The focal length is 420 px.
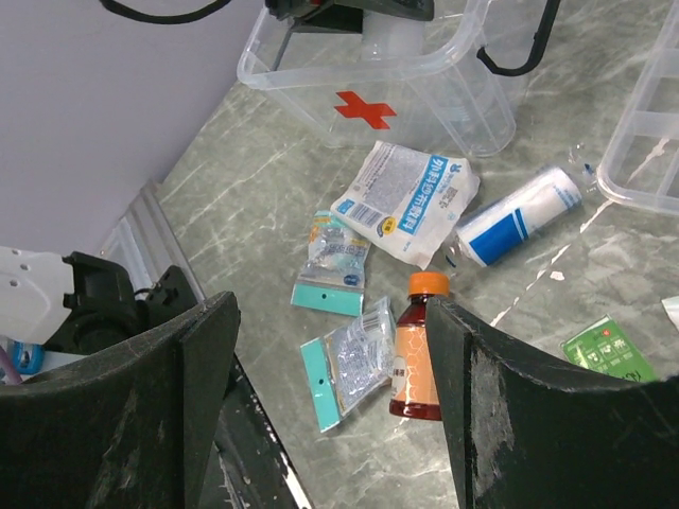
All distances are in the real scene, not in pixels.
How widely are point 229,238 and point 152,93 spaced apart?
256mm

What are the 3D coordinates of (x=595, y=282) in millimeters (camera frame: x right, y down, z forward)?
(160, 20, 267)

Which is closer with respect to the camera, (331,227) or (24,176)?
(331,227)

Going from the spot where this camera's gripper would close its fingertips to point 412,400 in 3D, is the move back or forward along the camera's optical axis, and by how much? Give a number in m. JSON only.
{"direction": "forward", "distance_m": 0.116}

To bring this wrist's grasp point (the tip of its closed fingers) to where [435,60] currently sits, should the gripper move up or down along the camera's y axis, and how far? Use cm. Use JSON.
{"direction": "up", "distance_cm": 12.8}

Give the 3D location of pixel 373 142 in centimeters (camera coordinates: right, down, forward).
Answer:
(2.6, -10.5, 40.3)

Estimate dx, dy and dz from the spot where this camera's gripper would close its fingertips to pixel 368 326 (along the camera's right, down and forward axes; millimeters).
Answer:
(20, 42, 182)

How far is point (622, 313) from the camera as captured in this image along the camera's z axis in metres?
0.253

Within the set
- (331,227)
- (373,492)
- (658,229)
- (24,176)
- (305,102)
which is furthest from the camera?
(24,176)

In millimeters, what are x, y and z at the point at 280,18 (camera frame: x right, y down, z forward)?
(-45, -157, 278)

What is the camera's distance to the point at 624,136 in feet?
0.879

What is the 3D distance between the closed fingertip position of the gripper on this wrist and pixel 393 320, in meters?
0.192

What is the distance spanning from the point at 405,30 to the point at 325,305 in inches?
8.98

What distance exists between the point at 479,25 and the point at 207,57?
46.9 cm

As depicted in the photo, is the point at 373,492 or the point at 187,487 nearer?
the point at 187,487

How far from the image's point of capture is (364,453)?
12.54 inches

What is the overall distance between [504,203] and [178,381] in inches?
9.69

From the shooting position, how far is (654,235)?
0.257 meters

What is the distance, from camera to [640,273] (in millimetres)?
255

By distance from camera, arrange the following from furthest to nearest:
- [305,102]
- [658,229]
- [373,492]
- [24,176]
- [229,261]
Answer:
[24,176]
[229,261]
[305,102]
[373,492]
[658,229]

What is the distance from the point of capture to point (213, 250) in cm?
50.5

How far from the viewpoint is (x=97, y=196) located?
24.40 inches

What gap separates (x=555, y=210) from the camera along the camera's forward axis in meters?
0.277

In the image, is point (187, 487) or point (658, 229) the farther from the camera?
point (658, 229)

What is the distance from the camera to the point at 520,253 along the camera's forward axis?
29.9cm

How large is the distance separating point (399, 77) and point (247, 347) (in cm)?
29.4

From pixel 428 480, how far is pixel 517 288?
14.7cm
